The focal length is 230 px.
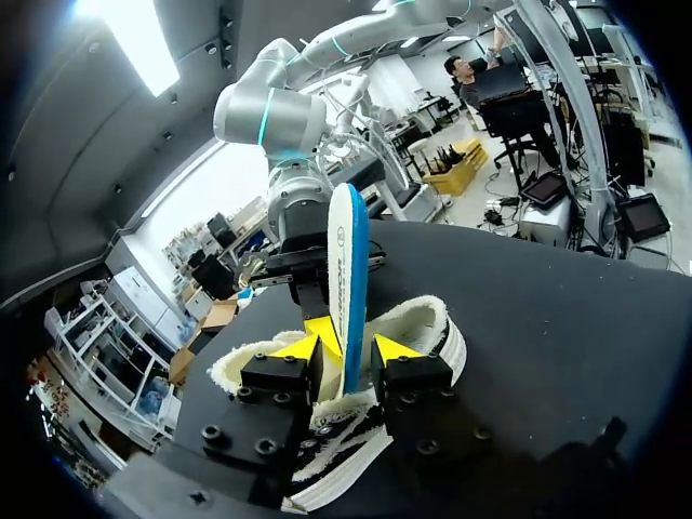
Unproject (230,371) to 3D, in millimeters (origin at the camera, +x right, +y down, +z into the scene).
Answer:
(-69, 69, 109)

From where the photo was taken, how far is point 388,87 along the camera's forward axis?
4.636m

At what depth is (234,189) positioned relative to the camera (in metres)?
4.042

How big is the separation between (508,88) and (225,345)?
169.9cm

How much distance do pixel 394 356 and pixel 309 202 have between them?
21.1cm

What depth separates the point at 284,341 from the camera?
0.152 meters

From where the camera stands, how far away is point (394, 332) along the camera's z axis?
0.192 m

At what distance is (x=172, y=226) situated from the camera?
3.615 m

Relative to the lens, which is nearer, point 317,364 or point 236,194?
point 317,364

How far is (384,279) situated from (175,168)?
463.9cm

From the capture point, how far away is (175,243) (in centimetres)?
371.0

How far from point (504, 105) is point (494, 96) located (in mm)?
119

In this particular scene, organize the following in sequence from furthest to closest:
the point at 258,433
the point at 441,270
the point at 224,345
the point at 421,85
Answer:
the point at 421,85 > the point at 224,345 > the point at 441,270 > the point at 258,433

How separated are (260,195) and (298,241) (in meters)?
4.584

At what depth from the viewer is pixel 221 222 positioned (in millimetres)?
3906

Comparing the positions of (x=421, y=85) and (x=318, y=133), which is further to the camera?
(x=421, y=85)

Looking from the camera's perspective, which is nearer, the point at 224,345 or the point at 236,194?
the point at 224,345

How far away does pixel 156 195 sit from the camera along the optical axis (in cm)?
313.2

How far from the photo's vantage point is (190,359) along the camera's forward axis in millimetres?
1126

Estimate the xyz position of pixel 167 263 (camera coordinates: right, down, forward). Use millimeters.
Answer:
(-3765, 205, 3654)

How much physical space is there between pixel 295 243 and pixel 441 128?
6.334 m

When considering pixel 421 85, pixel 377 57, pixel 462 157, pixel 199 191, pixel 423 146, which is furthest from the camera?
pixel 421 85

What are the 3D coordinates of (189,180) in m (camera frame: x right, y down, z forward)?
(-3.177, -1.474, 3.609)
